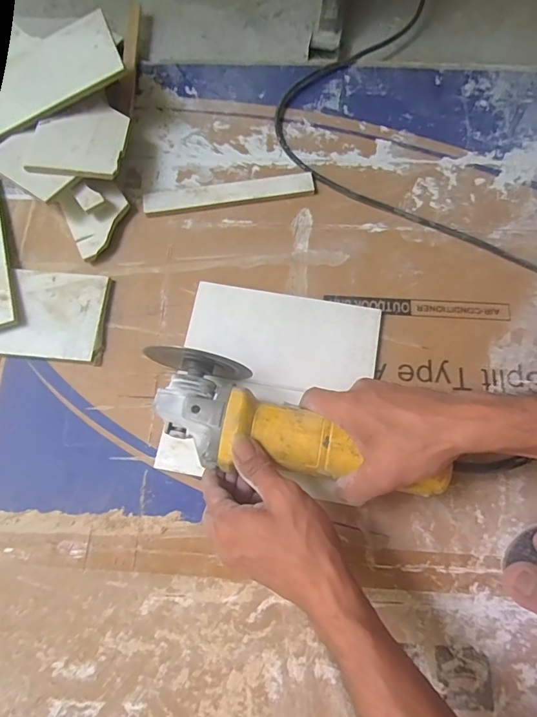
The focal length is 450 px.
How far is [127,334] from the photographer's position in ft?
1.589

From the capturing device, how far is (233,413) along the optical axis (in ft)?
1.209

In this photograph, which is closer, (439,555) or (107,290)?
(439,555)

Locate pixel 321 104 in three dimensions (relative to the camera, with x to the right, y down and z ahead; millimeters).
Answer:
(66, -318, 560)

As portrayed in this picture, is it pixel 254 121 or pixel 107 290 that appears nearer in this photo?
pixel 107 290

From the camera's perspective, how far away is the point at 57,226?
516mm

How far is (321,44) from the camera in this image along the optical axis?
23.02 inches

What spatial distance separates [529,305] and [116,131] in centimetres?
49.6

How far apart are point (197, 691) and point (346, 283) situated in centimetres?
41.6

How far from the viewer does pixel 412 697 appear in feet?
0.830

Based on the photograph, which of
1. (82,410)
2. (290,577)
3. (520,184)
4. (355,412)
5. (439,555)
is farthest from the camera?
(520,184)

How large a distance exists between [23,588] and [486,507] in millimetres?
441

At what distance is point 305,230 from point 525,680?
1.579 feet

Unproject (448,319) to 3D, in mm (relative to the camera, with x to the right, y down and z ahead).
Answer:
(195, -42, 484)

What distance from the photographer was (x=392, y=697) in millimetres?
251

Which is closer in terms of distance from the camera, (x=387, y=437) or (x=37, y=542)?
(x=387, y=437)

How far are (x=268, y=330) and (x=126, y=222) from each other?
211 millimetres

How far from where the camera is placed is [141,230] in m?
0.517

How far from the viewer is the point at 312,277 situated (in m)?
0.499

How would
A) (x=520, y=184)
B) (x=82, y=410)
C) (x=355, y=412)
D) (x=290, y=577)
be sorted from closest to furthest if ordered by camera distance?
(x=290, y=577)
(x=355, y=412)
(x=82, y=410)
(x=520, y=184)

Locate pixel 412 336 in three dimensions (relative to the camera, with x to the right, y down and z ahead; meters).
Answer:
(0.154, -0.024, 0.478)

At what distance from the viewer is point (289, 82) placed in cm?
56.6

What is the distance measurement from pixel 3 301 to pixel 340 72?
0.491 metres
